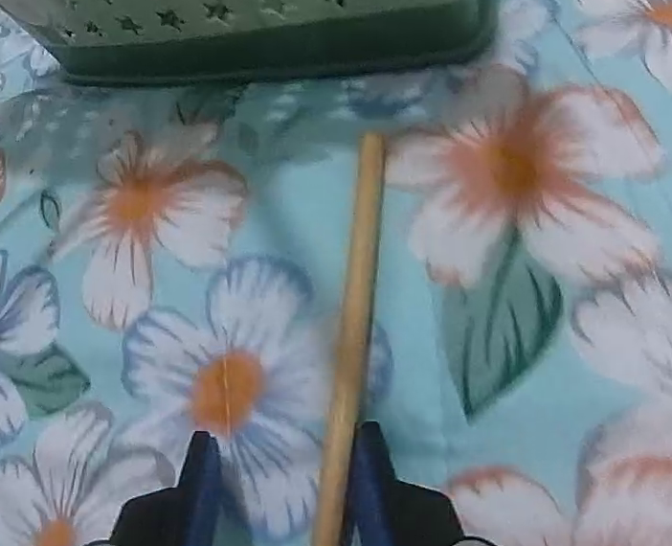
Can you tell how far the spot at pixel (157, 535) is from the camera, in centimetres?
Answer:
About 8.4cm.
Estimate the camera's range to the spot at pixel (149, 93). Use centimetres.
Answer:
Roughly 19.2cm from the viewpoint.
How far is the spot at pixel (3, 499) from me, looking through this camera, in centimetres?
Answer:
Its depth is about 13.8cm.
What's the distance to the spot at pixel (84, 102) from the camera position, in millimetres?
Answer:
204mm.
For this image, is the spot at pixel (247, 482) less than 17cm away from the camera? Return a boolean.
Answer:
True
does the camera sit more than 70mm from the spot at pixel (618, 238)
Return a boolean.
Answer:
True
